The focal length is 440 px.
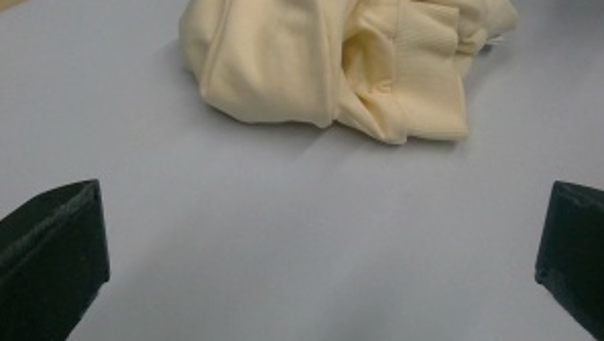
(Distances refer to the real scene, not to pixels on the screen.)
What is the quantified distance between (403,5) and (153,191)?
0.169 m

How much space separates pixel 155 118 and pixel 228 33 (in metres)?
0.069

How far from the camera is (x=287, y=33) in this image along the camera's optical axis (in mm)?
230

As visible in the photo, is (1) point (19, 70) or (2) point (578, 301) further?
(1) point (19, 70)

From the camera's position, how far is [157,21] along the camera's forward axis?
1.080ft

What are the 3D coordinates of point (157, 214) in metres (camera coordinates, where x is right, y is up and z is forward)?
(-0.073, -0.022, 0.219)

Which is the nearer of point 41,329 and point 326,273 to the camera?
point 41,329

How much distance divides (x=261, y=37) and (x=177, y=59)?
0.299ft

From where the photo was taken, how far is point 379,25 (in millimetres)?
239

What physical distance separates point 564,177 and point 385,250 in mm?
114

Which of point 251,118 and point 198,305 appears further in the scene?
point 251,118

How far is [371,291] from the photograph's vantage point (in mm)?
198

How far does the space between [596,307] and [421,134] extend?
0.176 m

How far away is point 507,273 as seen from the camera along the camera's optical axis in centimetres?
20.7

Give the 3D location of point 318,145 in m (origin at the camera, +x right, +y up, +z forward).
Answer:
(0.009, 0.015, 0.253)

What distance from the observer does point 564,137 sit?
26.5cm

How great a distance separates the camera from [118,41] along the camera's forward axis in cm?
31.1

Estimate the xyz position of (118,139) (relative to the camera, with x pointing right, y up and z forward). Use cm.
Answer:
(-10.6, 1.8, 25.0)

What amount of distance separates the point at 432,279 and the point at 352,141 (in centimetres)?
9.0

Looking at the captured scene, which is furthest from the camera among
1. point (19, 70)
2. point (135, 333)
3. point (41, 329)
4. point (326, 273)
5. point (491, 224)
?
point (19, 70)

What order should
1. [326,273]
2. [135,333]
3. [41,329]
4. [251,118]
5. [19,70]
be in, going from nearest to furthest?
[41,329]
[135,333]
[326,273]
[251,118]
[19,70]

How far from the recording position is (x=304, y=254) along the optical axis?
20.8 cm

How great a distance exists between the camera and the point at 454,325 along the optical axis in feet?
0.623
